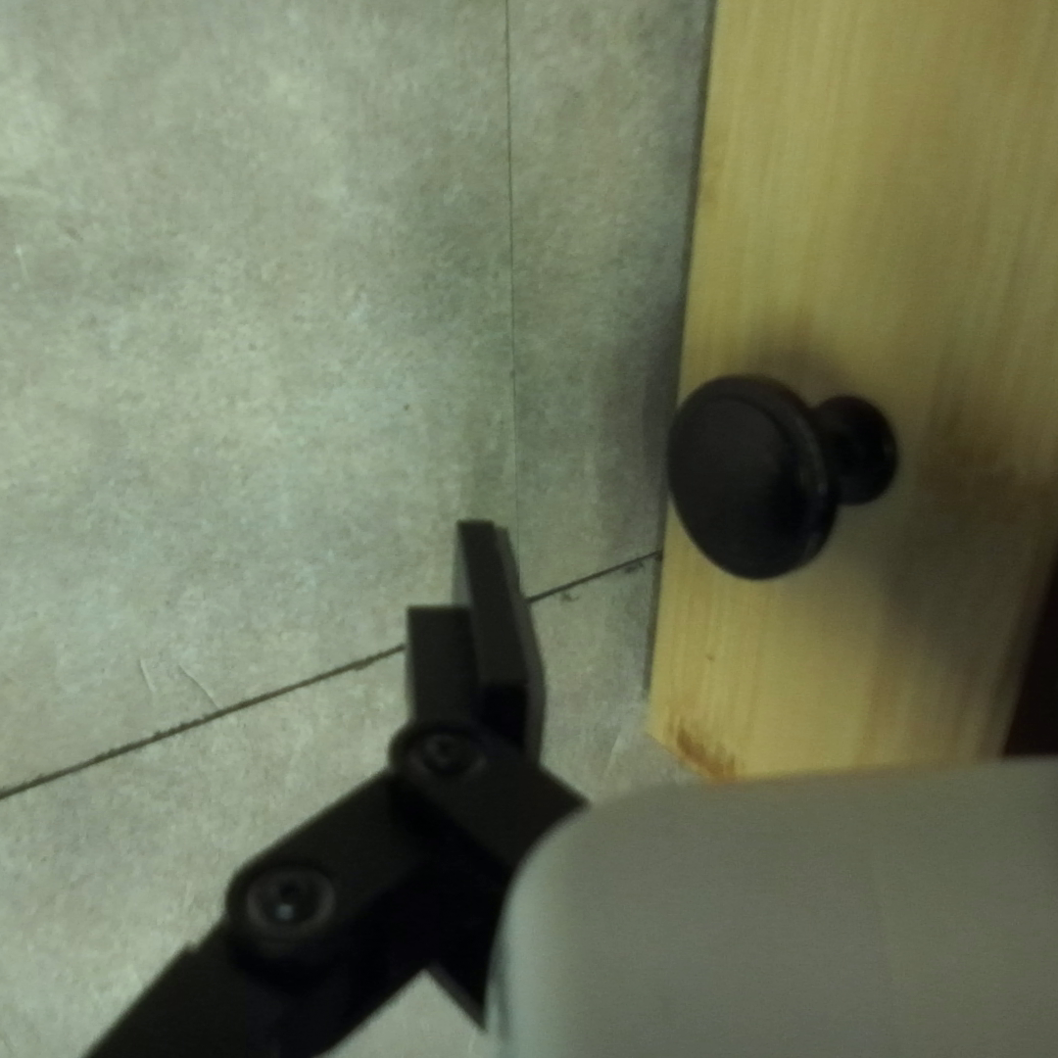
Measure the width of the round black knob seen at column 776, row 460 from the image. Somewhere near 3.1 cm.
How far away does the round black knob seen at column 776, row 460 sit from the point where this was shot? The camera is 14.7 cm from the round black knob seen at column 776, row 460.
